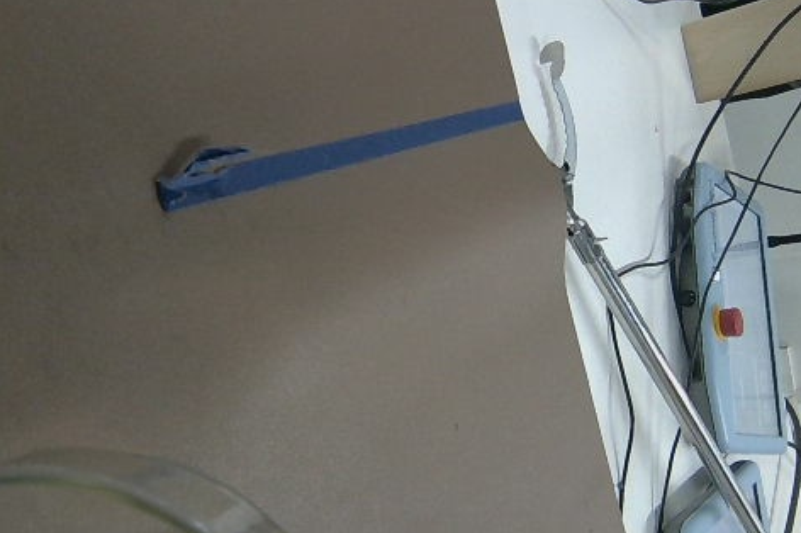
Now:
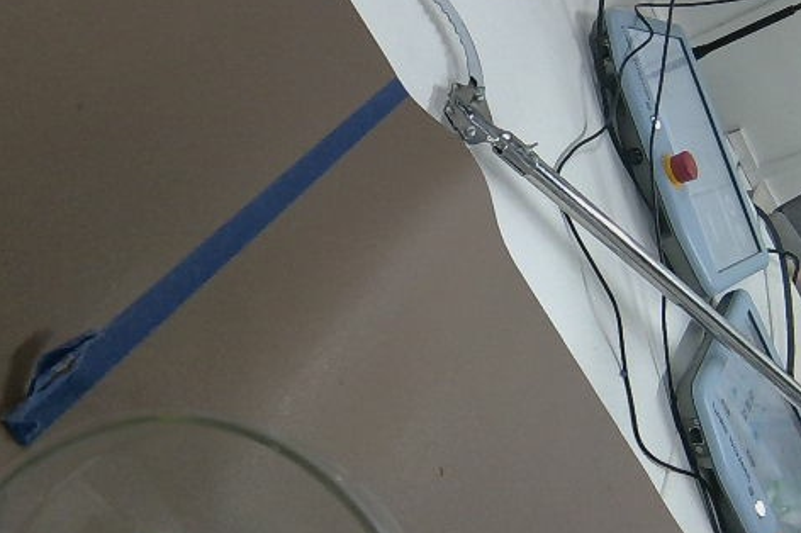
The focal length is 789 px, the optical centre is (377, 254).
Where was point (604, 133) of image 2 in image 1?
[666, 266]
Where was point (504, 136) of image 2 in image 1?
[579, 222]
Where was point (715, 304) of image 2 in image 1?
[726, 462]
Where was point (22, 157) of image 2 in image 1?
[235, 9]
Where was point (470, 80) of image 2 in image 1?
[564, 165]
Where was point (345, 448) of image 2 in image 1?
[389, 359]
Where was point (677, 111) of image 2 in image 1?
[739, 271]
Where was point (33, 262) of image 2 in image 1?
[216, 85]
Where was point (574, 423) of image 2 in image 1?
[578, 458]
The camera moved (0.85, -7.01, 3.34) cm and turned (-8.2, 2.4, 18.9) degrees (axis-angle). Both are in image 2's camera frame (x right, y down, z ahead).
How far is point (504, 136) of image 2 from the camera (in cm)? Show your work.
Match in image 1: (579, 222)
Lens distortion: small
Without the rotation = (579, 222) rotated by (8.2, -2.4, -18.9) degrees = (509, 51)
Shift in y = 51 − 136 = -85 px
Pixels from centre = 51 − 254 = -203 px
Depth = (focal length × move down − pixels from centre × move ahead) / shift = (789 × (-7.01) − (-203) × 3.34) / (-85) = (-5530.89 − (-678.02)) / (-85) = -4852.87 / (-85) = 57.1 cm
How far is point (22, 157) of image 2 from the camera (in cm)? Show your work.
Match in image 1: (235, 9)
Lens distortion: small
Without the rotation = (235, 9) rotated by (8.2, -2.4, -18.9) degrees = (97, -52)
Shift in y = -52 − 157 = -209 px
Pixels from centre = -52 − 254 = -306 px
Depth = (focal length × move down − pixels from centre × move ahead) / shift = (789 × (-7.01) − (-306) × 3.34) / (-209) = (-5530.89 − (-1022.04)) / (-209) = -4508.85 / (-209) = 21.6 cm
